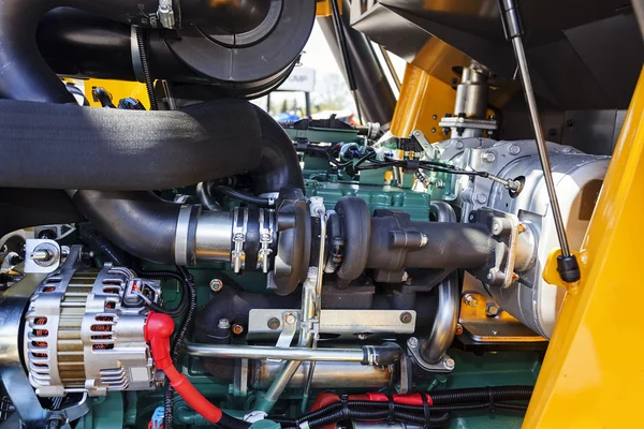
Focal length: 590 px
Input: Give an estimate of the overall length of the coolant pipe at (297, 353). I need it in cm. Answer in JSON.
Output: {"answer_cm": 29.6}
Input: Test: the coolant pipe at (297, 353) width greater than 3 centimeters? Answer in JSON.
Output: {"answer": false}
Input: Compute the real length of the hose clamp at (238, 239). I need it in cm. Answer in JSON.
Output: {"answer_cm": 8.4}
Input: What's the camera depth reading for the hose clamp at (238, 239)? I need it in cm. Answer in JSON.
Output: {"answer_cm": 75.0}
